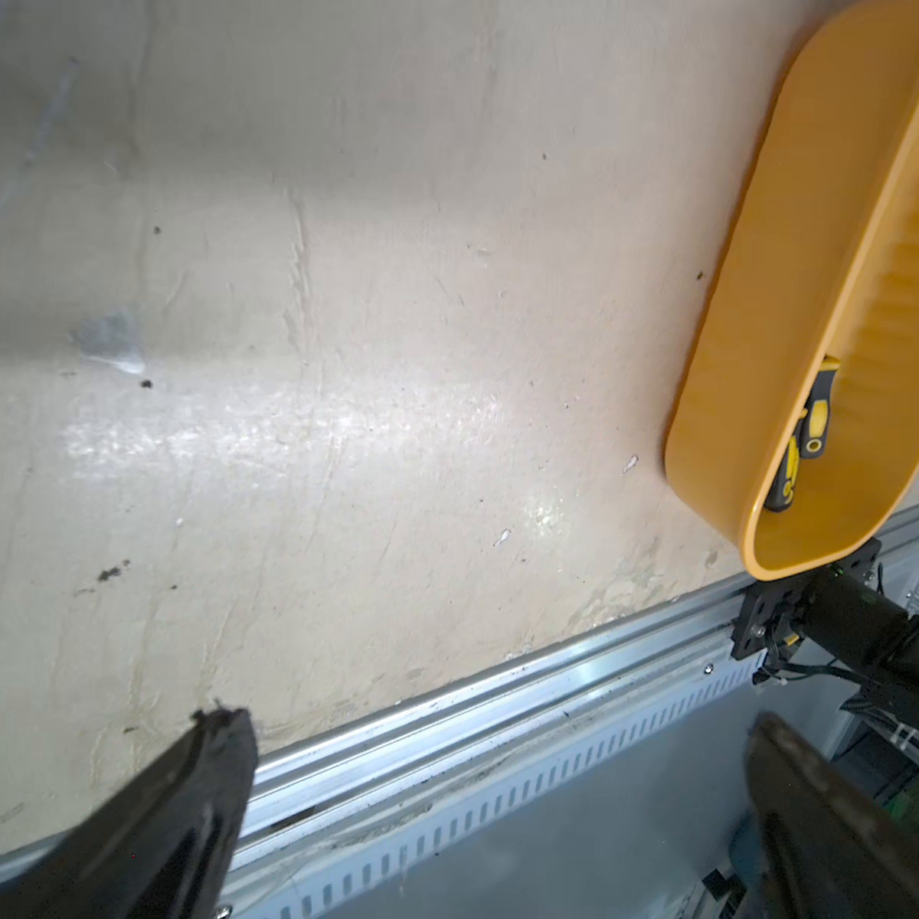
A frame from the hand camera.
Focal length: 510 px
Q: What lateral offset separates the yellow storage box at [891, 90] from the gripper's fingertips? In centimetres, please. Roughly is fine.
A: 13 centimetres to the right
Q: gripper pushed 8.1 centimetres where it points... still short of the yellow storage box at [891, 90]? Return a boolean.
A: true
